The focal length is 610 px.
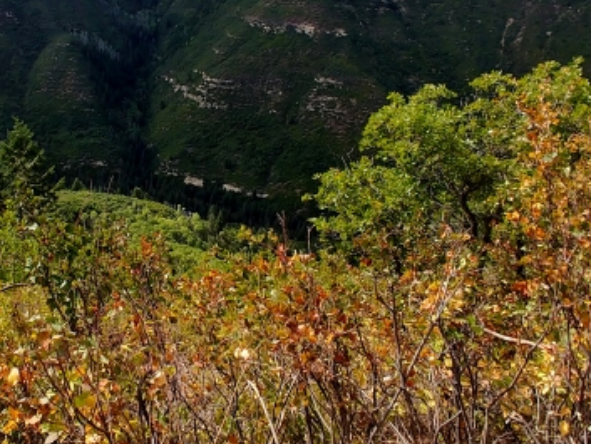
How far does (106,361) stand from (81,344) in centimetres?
50

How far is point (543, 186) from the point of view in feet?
21.3

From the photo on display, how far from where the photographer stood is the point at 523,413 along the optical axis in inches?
314

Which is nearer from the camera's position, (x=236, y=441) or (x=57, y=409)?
(x=57, y=409)

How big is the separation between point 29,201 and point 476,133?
1381cm

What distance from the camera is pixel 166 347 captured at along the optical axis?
596 centimetres

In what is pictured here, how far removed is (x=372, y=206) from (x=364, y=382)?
14045mm

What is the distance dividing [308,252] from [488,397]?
2.24m

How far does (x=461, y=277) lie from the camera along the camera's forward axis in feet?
19.1

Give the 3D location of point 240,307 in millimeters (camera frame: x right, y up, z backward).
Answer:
(-712, -1005, -7347)

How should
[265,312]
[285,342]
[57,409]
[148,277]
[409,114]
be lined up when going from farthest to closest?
[409,114]
[148,277]
[265,312]
[285,342]
[57,409]

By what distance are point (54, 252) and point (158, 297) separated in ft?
5.96

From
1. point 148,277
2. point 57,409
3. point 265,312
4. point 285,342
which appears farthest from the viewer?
point 148,277

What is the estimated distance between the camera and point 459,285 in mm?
5627

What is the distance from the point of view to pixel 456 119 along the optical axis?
63.8 feet

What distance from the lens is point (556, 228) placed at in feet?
20.9

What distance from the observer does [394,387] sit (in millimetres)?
5257

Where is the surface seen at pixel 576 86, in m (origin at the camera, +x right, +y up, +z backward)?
(7.27, 3.74, -18.25)

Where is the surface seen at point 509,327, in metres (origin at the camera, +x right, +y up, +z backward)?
(2.20, -1.11, -7.40)

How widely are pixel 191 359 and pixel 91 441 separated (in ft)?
7.40

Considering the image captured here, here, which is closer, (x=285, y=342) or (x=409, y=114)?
(x=285, y=342)

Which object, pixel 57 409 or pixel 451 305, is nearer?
pixel 57 409

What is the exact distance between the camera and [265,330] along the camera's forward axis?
614 centimetres
